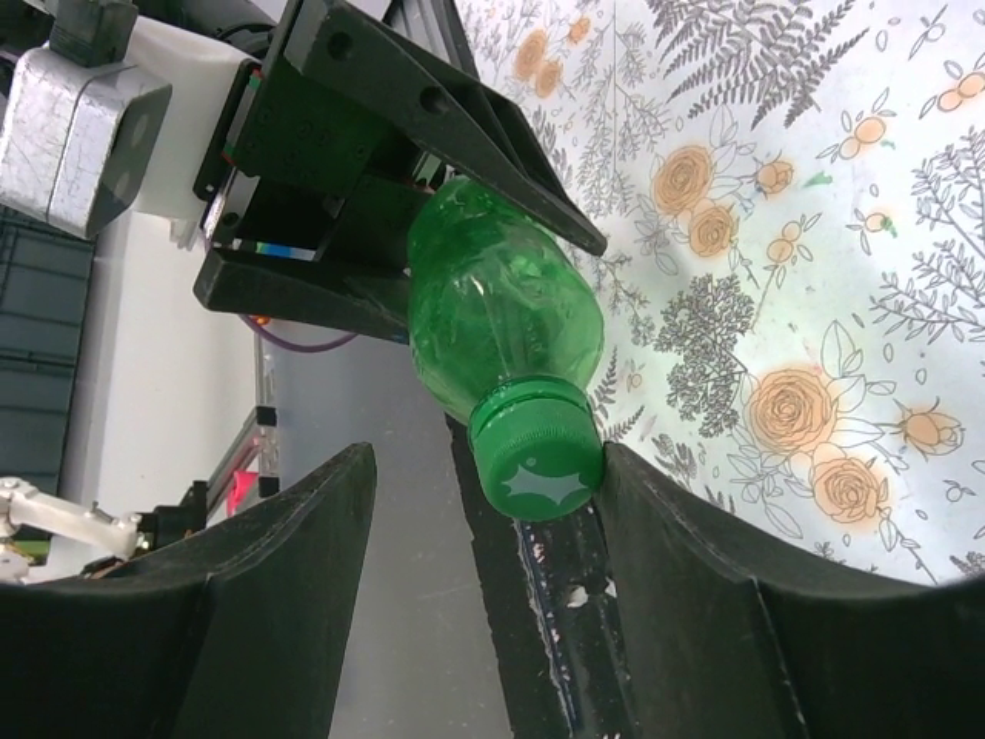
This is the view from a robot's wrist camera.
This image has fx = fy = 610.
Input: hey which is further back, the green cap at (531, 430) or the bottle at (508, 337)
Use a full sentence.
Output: Of the green cap at (531, 430) and the bottle at (508, 337), the one farther from the camera is the bottle.
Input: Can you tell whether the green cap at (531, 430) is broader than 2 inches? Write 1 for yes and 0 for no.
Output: 0
